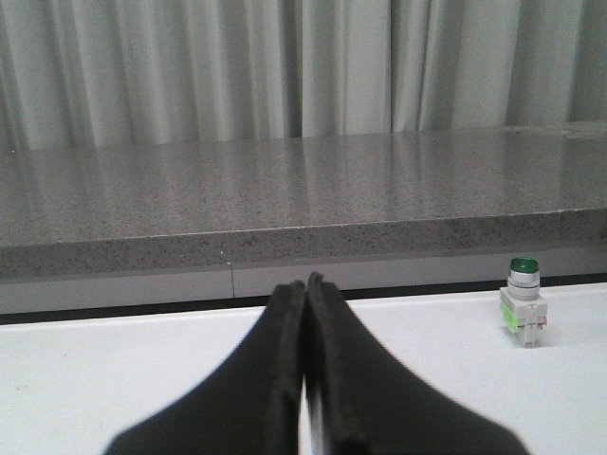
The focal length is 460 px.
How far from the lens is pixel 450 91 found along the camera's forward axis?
3.763 feet

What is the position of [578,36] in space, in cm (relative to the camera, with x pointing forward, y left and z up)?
(109.6, -64.0, 39.8)

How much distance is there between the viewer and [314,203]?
1.957 feet

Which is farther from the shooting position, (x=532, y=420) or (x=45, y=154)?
(x=45, y=154)

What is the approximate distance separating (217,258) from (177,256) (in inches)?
1.72

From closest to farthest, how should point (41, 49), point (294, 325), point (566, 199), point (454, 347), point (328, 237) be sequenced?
point (294, 325) → point (454, 347) → point (328, 237) → point (566, 199) → point (41, 49)

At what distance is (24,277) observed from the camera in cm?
51.7

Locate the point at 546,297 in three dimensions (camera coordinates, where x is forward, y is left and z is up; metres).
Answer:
(0.534, -0.276, -0.103)

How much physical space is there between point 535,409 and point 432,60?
866mm

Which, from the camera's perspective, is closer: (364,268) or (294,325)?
(294,325)

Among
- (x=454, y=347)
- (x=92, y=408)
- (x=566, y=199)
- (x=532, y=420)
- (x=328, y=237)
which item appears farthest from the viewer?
(x=566, y=199)

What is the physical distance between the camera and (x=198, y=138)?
1.143 meters

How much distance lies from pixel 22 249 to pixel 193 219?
0.182 meters

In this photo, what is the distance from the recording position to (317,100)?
3.607ft

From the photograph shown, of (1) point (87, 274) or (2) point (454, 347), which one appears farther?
(1) point (87, 274)

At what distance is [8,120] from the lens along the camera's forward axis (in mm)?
1101

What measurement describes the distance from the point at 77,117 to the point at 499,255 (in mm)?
996

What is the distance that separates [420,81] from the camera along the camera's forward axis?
1093 mm

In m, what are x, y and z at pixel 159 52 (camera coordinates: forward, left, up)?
(1.042, 0.322, 0.343)

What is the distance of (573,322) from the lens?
48.1 cm

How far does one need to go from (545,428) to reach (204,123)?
95.3cm

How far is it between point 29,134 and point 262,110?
1.767 ft

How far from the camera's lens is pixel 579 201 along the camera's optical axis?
54.8 cm
